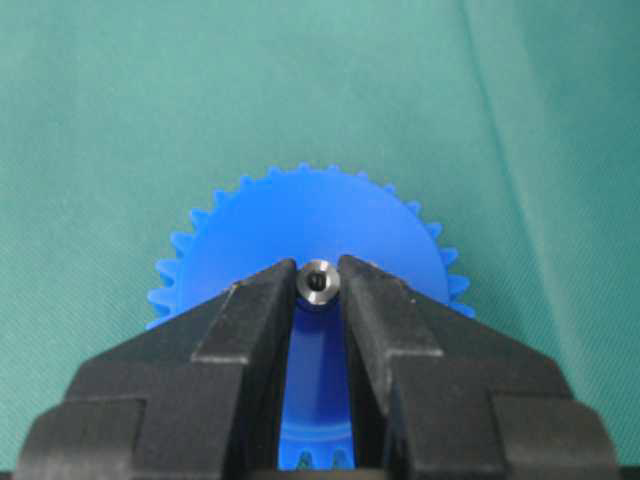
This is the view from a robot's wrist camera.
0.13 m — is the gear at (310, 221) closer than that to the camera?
No.
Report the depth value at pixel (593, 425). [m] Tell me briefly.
The depth is 0.075 m.
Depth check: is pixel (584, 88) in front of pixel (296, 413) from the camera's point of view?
No.
